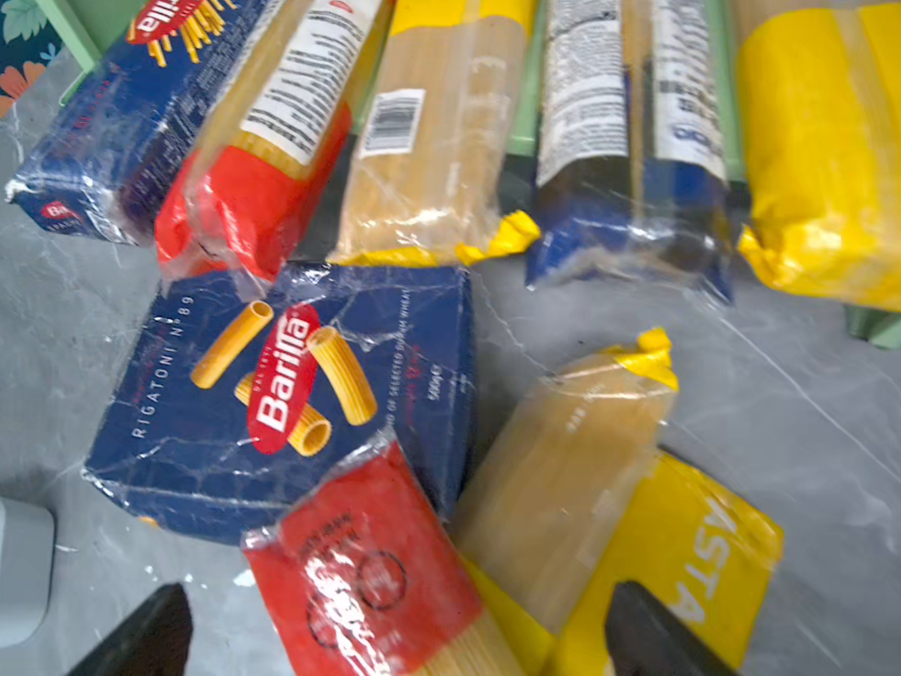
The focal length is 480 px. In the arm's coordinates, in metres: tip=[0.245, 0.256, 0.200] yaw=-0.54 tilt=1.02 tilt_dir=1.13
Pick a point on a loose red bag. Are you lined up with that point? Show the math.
Loose red bag: at (368, 586)
Where the gripper would land if lowered straight down: (436, 620)
Offset right in the picture: about -0.027 m
Offset up in the picture: about 0.012 m
Picture right, in the arm's axes = (cos(yaw), sin(yaw)) = (cos(-0.54), sin(-0.54)) = (0.858, -0.514)
Picture up, in the arm's axes = (-sin(yaw), cos(yaw)) = (0.514, 0.858)
Move = offset right * picture right + offset up * picture up = -0.027 * (0.858, -0.514) + 0.012 * (0.514, 0.858) = (-0.017, 0.024) m
Target = tip + move = (0.245, 0.256) + (-0.017, 0.024) = (0.228, 0.280) m
Length of the move = sqrt((-0.017)^2 + 0.024^2) = 0.029 m
Lined up (within 0.02 m)? 0.029 >= 0.02, so no
